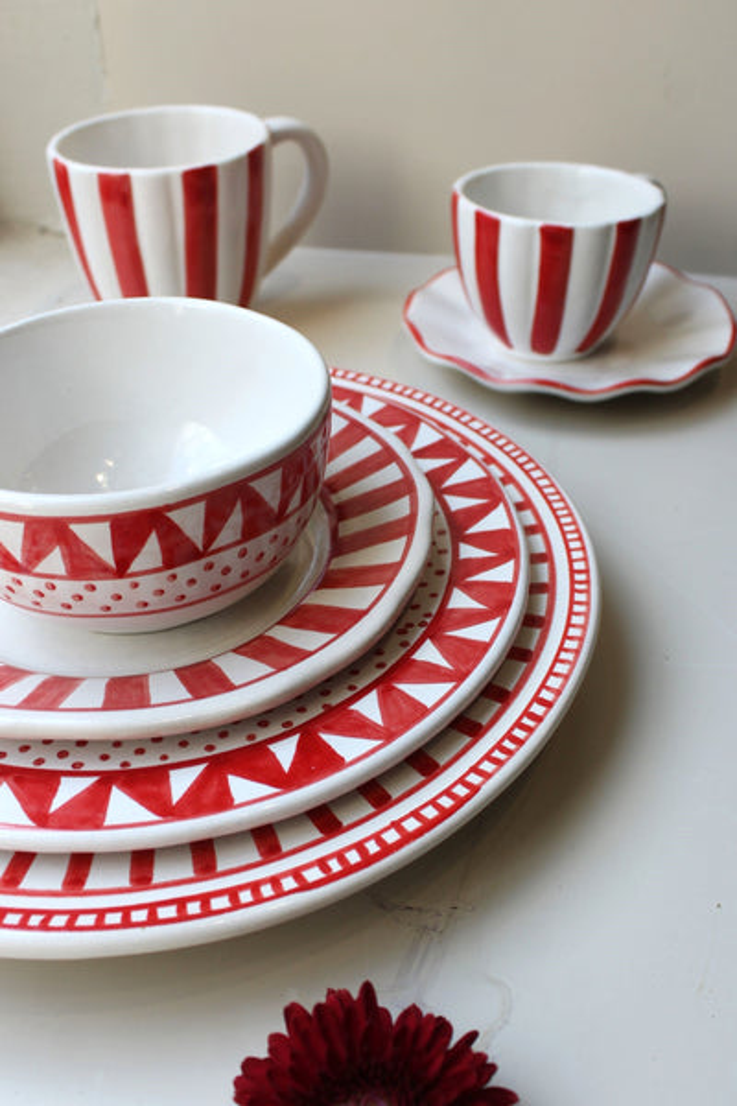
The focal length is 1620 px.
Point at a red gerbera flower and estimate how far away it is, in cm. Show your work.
Location: (367, 1060)
Edge pixels: (249, 1057), (492, 1064)
Size in the image = √((492 − 249)² + (1064 − 1057)²) = 243 px
Actual size ≈ 6.7 cm
Distance from the camera = focal length × actual size ÷ size in the image = 1620 × 6.7 ÷ 243 = 44.7 cm
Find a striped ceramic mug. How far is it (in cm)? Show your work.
Location: (179, 198)
Edge pixels: (61, 201), (323, 194)
Size in the image = √((323 − 61)² + (201 − 194)²) = 262 px
Actual size ≈ 11.6 cm
Distance from the camera = focal length × actual size ÷ size in the image = 1620 × 11.6 ÷ 262 = 71.7 cm
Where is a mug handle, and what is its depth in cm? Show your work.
Location: (306, 190)
Edge pixels: (277, 264), (304, 126)
Size in the image = √((304 − 277)² + (264 − 126)²) = 141 px
Actual size ≈ 6.9 cm
Distance from the camera = focal length × actual size ÷ size in the image = 1620 × 6.9 ÷ 141 = 79.3 cm
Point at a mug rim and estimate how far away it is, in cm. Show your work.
Location: (150, 113)
Edge pixels: (46, 148), (268, 128)
Size in the image = √((268 − 46)² + (148 − 128)²) = 223 px
Actual size ≈ 10.0 cm
Distance from the camera = focal length × actual size ÷ size in the image = 1620 × 10.0 ÷ 223 = 72.6 cm
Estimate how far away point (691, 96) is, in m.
0.79
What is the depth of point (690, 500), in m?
0.65
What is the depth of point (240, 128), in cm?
76.3
